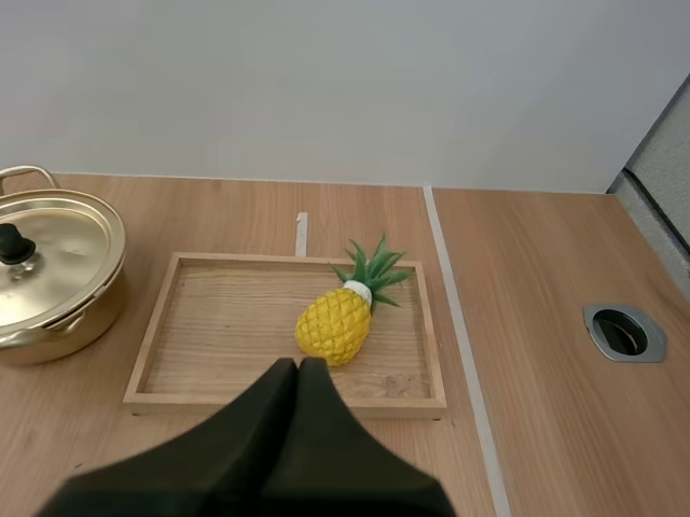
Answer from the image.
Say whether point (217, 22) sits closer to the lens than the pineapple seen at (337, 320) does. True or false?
False.
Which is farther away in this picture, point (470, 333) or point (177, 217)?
Point (177, 217).
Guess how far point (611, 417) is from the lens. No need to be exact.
37 centimeters.
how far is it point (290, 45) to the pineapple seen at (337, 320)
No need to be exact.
28 centimeters.
